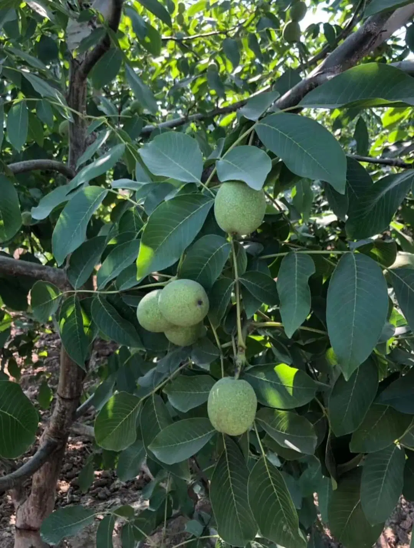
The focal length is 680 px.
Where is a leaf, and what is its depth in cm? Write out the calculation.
Pixel: (356, 310)
Edges: (347, 379), (360, 254)
Size in pixels = √((360 − 347)² + (379 − 254)²) = 126 px
Physical size ≈ 11.1 cm
Distance = focal length × physical size ÷ size in pixels = 680 × 11.1 ÷ 126 = 59.9 cm
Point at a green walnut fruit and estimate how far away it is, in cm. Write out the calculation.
Pixel: (239, 208)
Edges: (222, 183), (254, 230)
Size in pixels = √((254 − 222)² + (230 − 183)²) = 57 px
Physical size ≈ 5.2 cm
Distance = focal length × physical size ÷ size in pixels = 680 × 5.2 ÷ 57 = 62.0 cm
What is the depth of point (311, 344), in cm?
79.3
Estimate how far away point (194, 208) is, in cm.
66.3
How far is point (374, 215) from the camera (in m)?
0.681
